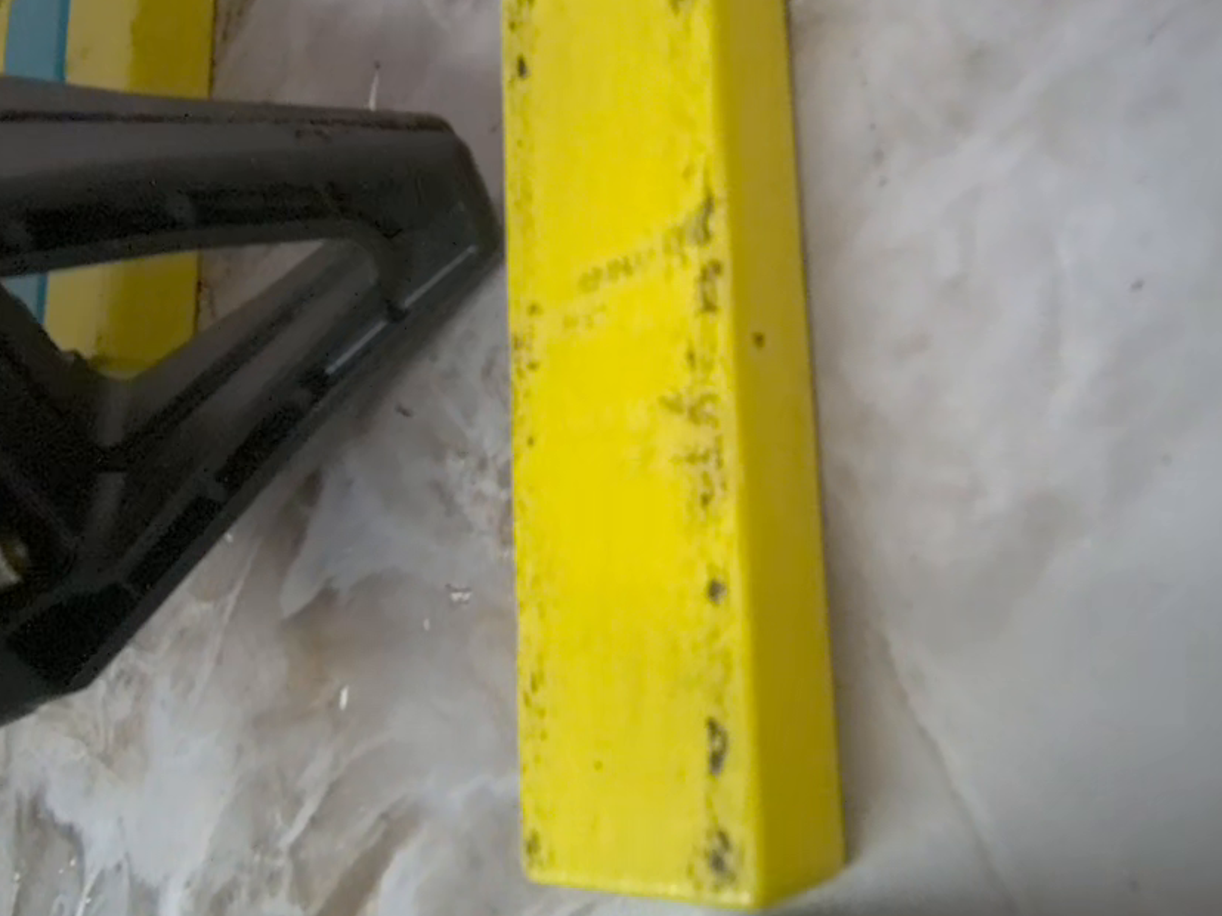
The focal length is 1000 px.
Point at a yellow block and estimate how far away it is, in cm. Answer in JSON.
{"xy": [677, 745], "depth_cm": 8.6}
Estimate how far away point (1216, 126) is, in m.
0.078
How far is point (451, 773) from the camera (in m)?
0.125
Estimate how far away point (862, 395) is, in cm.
9.5
